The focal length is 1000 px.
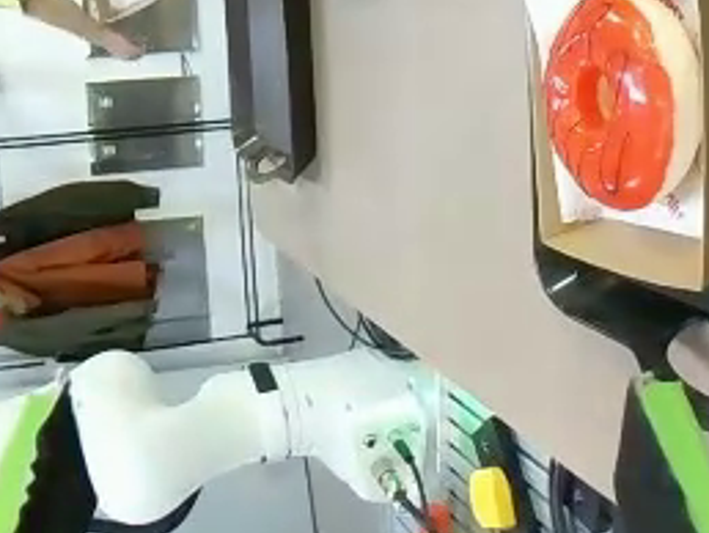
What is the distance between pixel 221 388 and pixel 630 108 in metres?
0.804

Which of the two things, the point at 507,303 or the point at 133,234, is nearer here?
the point at 507,303

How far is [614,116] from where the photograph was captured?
402 millimetres

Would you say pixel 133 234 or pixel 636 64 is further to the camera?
pixel 133 234

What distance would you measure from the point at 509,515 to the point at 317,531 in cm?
436.7

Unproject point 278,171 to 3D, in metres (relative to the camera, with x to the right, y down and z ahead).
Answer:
(-0.077, -0.097, 1.017)

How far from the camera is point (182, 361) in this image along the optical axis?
4.616 meters

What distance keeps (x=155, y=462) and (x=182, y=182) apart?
3.512m

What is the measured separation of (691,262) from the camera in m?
0.371

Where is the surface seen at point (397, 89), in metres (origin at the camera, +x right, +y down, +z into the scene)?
(0.033, -0.134, 0.748)

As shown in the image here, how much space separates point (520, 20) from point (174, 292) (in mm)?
4120

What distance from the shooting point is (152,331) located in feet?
14.964

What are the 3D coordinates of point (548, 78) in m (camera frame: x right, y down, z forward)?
(0.089, -0.084, 0.442)

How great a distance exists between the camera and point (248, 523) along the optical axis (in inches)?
201.05

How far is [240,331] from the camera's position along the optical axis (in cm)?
468.7

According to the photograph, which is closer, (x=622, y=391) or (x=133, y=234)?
(x=622, y=391)

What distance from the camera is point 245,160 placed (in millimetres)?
1129

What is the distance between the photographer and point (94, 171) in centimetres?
435.7

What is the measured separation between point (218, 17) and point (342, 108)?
3657 millimetres

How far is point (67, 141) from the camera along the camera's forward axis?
428.0 centimetres

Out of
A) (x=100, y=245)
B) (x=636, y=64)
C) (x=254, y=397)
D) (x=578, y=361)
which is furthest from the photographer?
(x=100, y=245)

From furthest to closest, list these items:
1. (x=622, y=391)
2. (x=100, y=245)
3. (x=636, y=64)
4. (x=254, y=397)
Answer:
(x=100, y=245)
(x=254, y=397)
(x=622, y=391)
(x=636, y=64)

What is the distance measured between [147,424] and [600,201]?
750mm
